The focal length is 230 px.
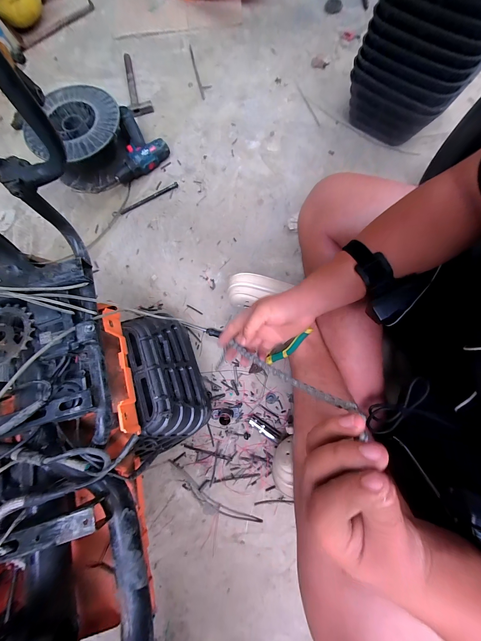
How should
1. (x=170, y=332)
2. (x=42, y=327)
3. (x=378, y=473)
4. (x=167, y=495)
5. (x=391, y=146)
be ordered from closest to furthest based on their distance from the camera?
(x=378, y=473) < (x=42, y=327) < (x=170, y=332) < (x=167, y=495) < (x=391, y=146)

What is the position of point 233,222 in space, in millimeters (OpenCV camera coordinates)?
(-22, -286, 659)

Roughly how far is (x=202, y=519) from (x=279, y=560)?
17.7cm

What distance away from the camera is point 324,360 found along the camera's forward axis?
17.23 inches

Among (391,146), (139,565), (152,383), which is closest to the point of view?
(139,565)

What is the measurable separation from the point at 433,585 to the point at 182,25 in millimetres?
1611

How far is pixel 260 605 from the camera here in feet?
1.467

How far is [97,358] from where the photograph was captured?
0.976 feet

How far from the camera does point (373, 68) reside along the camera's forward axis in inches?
23.29

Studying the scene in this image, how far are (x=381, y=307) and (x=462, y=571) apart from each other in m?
0.254

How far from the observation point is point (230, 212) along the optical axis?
0.666 metres

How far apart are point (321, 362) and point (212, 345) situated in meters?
0.267

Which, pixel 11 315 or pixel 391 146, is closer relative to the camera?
pixel 11 315

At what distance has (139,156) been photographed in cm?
66.6

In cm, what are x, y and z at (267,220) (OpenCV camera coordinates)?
(8.0, -29.3, 66.1)

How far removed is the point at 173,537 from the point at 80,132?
1051 millimetres

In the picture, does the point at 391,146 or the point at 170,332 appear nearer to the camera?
the point at 170,332

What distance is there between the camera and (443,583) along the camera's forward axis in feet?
0.582

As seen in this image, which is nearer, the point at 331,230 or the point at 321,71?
the point at 331,230

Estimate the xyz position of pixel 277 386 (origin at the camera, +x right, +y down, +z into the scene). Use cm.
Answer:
(9.1, 16.1, 54.6)

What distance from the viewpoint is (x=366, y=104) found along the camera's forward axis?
0.659m

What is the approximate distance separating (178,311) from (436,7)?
85.8cm

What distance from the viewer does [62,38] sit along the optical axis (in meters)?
0.930
